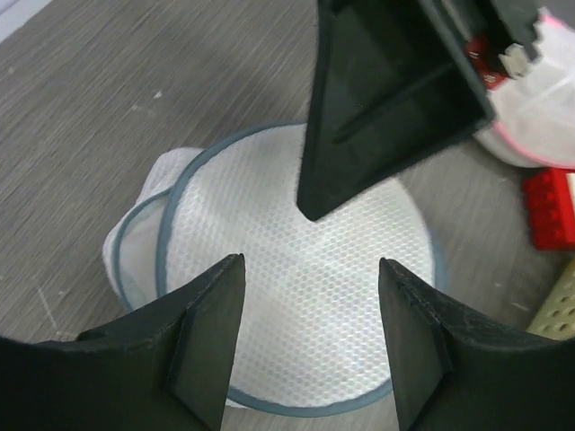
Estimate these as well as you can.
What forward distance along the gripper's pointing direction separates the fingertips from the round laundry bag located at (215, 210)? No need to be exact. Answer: Roughly 50 millimetres.
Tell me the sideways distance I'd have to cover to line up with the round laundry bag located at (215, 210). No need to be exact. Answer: It comes to 50 millimetres to the left.
